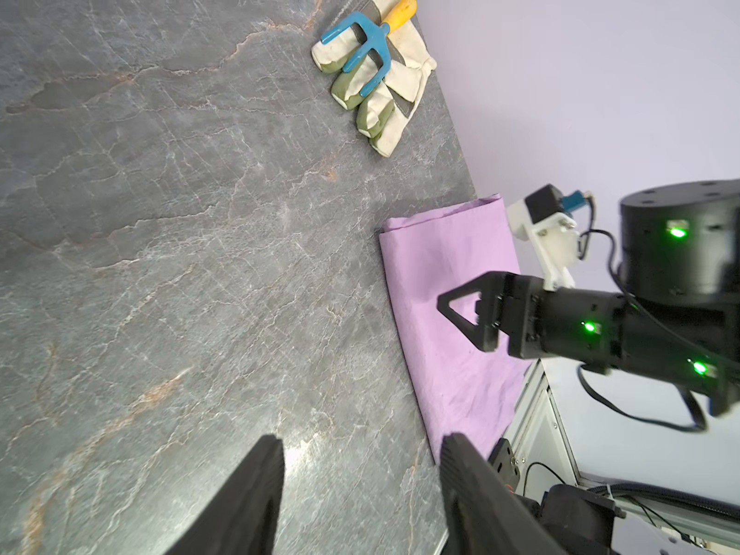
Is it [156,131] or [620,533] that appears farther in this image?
[620,533]

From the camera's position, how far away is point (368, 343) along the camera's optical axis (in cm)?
33.5

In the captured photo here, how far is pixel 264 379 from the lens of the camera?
0.253 metres

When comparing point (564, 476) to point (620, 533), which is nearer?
point (620, 533)

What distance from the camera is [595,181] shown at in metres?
0.490

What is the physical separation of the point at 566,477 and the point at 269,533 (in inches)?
29.18

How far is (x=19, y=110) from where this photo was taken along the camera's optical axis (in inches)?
6.95

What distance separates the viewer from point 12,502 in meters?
0.154

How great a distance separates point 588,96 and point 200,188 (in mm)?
528

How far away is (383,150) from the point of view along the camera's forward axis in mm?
386

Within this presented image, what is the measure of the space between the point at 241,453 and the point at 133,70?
281 mm

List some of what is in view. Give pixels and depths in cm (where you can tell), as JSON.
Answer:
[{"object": "blue hand rake", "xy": [373, 40], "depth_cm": 38.6}, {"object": "lavender pants", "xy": [442, 287]}]

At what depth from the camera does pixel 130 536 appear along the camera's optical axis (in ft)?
0.601

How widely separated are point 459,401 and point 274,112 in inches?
14.46

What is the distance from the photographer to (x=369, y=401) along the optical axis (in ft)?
1.062

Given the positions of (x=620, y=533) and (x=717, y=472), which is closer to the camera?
(x=620, y=533)

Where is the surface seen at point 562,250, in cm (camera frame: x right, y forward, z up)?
(15.7, 26.2, 2.1)

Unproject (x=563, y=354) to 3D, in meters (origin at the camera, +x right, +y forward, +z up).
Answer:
(0.149, 0.249, -0.055)
